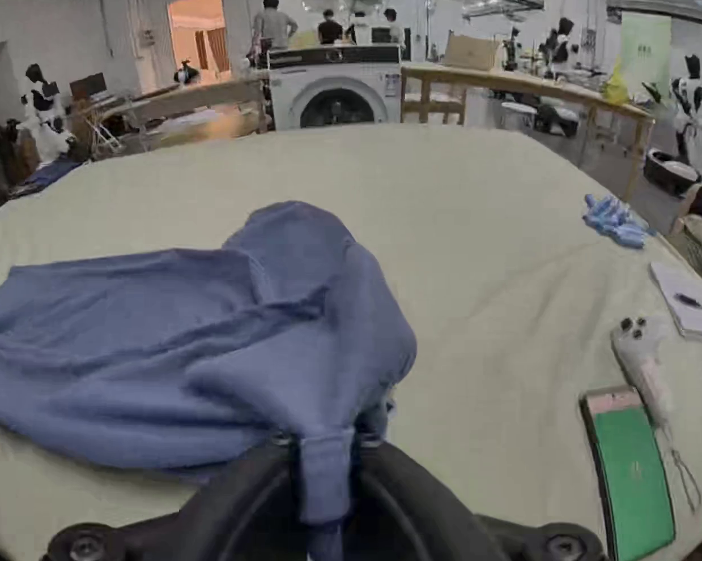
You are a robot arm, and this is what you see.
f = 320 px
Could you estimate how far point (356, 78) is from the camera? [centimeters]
123.4 centimeters

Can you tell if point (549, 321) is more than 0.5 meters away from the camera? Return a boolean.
False

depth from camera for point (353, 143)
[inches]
31.6 inches

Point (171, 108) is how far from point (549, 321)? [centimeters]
179.0 centimeters

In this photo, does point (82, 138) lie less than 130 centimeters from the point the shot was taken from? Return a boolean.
False

